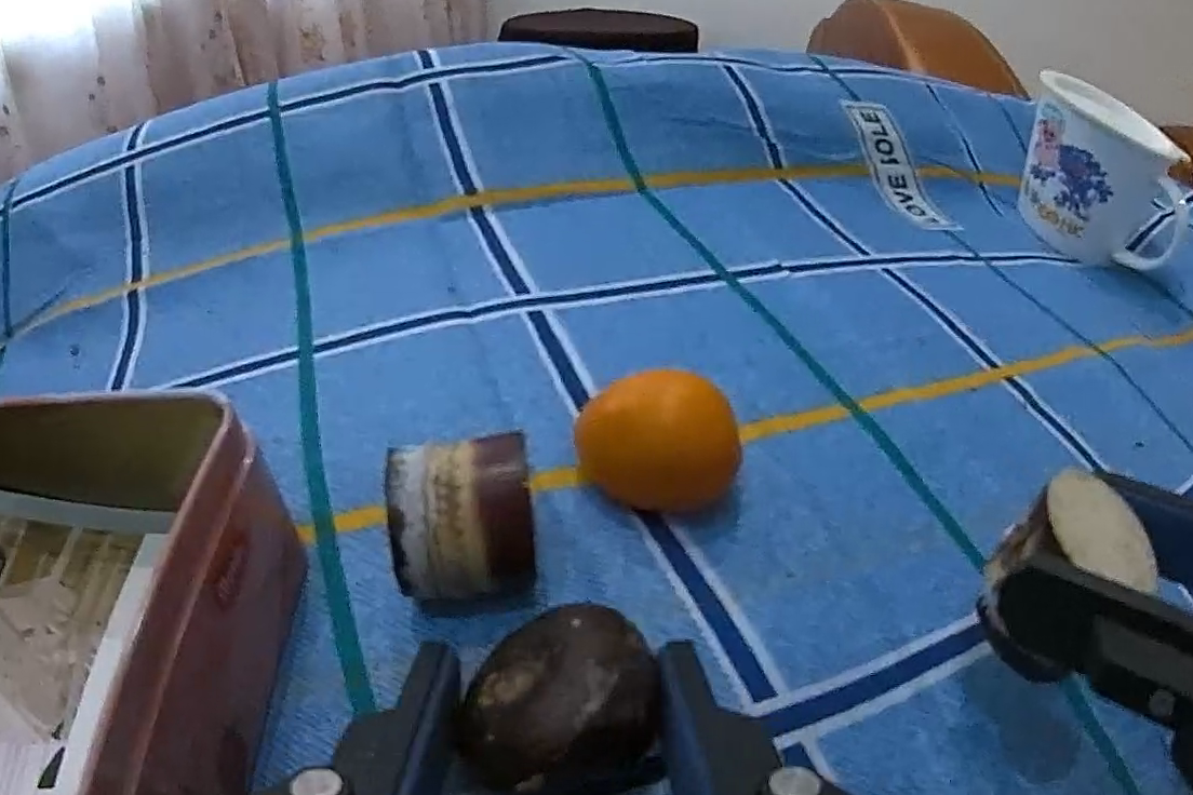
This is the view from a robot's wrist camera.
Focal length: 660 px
The dark brown round fruit near [560, 709] measures 36 millimeters across.
The range from the camera to the dark stool near [553, 26] is 1571 millimeters.
